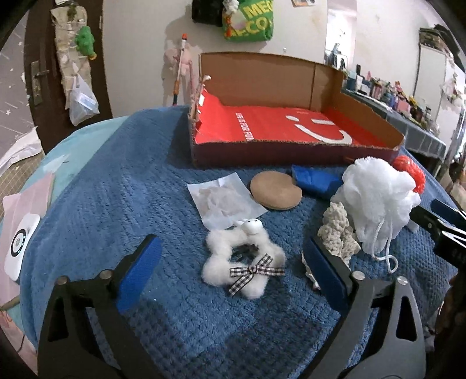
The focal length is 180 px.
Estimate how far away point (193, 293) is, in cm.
10.7
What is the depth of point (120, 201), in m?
0.164
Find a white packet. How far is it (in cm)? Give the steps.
Pixel: (224, 200)
Edges: (197, 210), (249, 191)
Size in the image = √((249 - 197)² + (210 - 191)²) = 55 px
True size ≈ 5.5 cm
Depth = focal length · true size / size in the image = 180 · 5.5 / 55 = 18.0 cm
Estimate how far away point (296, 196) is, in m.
0.173
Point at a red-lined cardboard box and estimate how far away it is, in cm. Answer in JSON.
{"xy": [264, 108], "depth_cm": 40.0}
